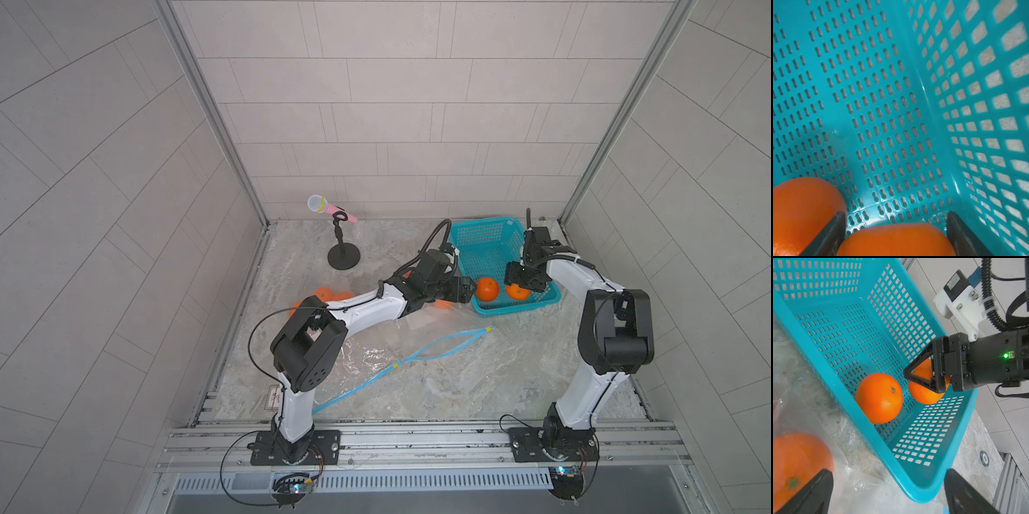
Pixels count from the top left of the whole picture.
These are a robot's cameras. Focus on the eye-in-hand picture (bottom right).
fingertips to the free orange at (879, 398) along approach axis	4.5 inches
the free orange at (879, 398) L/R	left
